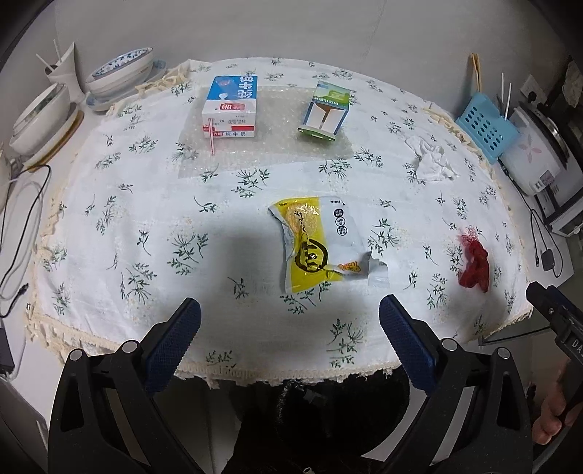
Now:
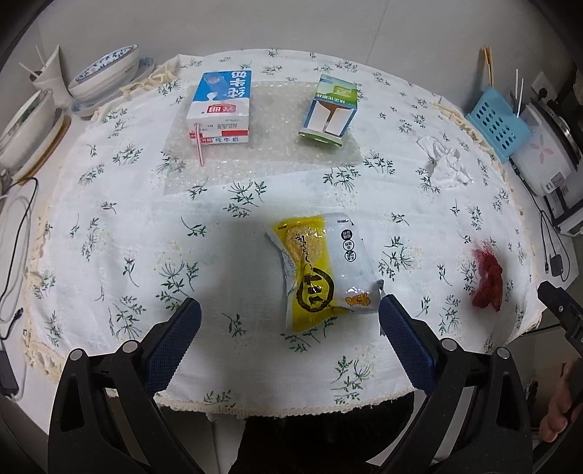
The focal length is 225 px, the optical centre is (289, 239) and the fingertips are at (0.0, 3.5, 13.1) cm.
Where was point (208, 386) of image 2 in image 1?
[210, 346]
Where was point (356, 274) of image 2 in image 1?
[347, 245]
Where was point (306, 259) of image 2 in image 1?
[303, 229]
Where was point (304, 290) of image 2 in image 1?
[302, 254]
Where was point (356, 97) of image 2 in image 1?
[348, 101]
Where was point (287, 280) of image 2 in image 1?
[287, 248]
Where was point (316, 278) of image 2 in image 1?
[312, 247]
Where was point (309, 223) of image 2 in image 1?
[306, 202]
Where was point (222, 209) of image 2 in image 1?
[230, 190]
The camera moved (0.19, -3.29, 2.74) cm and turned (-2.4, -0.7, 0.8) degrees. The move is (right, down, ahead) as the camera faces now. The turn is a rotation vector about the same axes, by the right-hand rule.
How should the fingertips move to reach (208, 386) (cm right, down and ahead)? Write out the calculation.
In image 1: (210, 346)
Lens distortion: too large to triangulate
Depth ≈ 14.1 cm
Right of the camera ≈ -6.4 cm
Down from the camera ≈ 11.5 cm
From the fingertips = (right, down, depth) − fingertips = (-6.4, 11.5, 14.1) − (0.0, 3.5, 13.1) = (-6.4, 8.0, 1.0) cm
Is that point where the fingertips would close? no
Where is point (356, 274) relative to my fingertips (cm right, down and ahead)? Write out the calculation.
In image 1: (347, 245)
Lens distortion: small
Corrected for the turn = (347, 245) rotated by (2.4, 0.7, -0.8) degrees = (350, 235)
Parallax in y = 235 − 274 = -39 px
Pixels from centre = 235 − 239 = -4 px
Depth = (focal length × move down − pixels from centre × move ahead) ÷ parallax = (225 × (-3.29) − (-4) × 2.74) ÷ (-39) = (-740.25 − (-10.96)) ÷ (-39) = -729.29 ÷ (-39) = 18.7 cm
Right of the camera ≈ 5.8 cm
Down from the camera ≈ 3.0 cm
From the fingertips = (right, down, depth) − fingertips = (5.8, 3.0, 18.7) − (0.0, 3.5, 13.1) = (5.8, -0.5, 5.6) cm
Is that point where the fingertips would close? no
